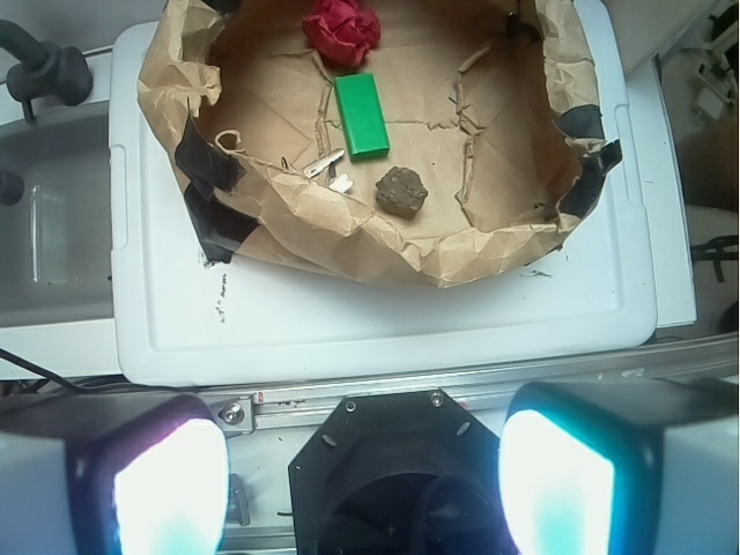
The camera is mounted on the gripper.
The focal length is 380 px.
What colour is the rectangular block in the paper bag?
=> Bright green.
Need depth of the spot at (382, 318) from the camera. (in m) Round it.
=> 0.29 metres
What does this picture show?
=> An open brown paper bag with black tape on it sits on a white plastic lid, holding a few small items, with parts of a gripper visible at the bottom of the view.
Please tell me the depth of the surface at (335, 100) as seen from the camera. (in m) Round it.
=> 0.29 metres
